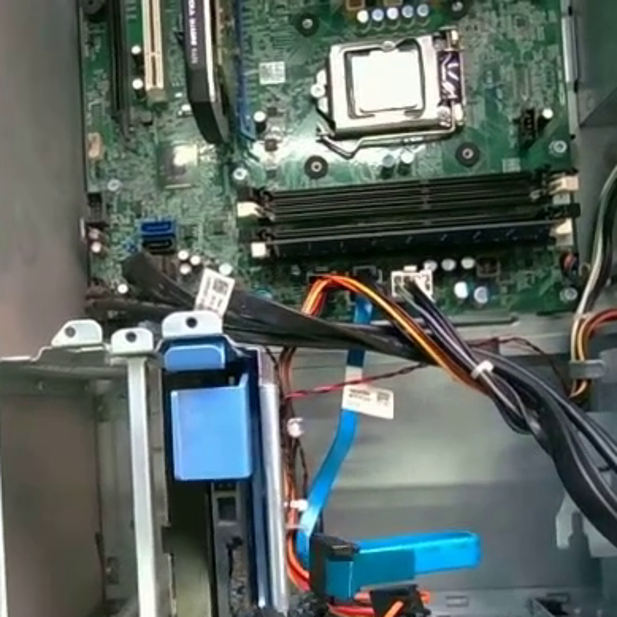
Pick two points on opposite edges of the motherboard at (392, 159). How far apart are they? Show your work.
True size ≈ 24.3 cm
Opposite edges: (88, 159), (573, 159)
Size in the image = 573 - 88 = 485 px
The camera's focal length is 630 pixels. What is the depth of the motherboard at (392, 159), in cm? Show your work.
Distance = focal length · true size / size in the image = 630 · 24.3 / 485 = 31.6 cm
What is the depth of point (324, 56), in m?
0.32
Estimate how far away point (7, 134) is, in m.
0.24
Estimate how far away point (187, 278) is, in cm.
32.0
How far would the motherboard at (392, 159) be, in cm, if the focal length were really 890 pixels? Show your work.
Distance = focal length · true size / size in the image = 890 · 24.3 / 485 = 44.6 cm
